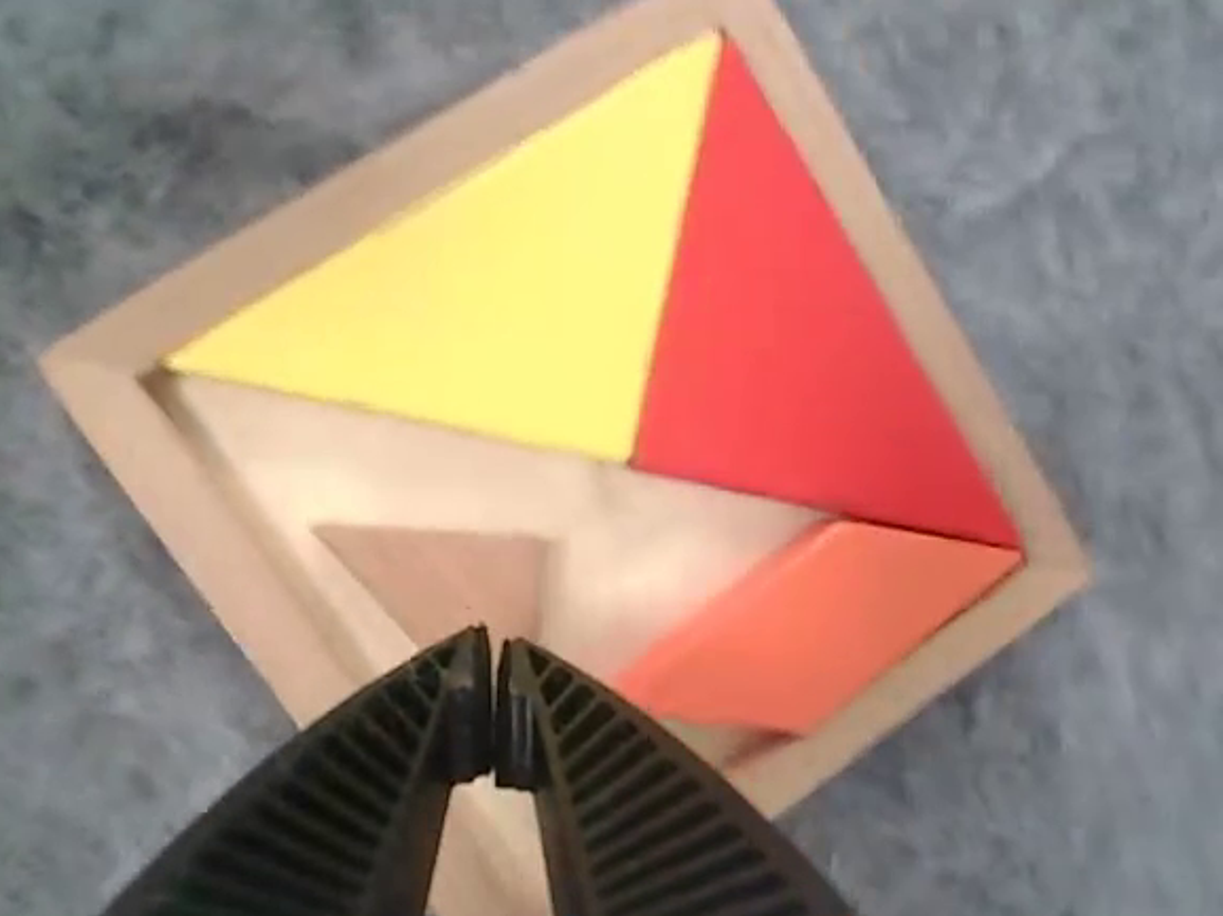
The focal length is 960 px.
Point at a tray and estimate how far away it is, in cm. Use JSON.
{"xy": [104, 367], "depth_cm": 13.8}
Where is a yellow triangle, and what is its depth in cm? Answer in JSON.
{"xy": [506, 278], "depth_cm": 14.4}
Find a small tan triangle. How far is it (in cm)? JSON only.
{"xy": [436, 578], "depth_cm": 14.9}
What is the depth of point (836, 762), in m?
0.155
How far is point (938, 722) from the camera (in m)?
0.168
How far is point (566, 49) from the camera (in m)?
0.146
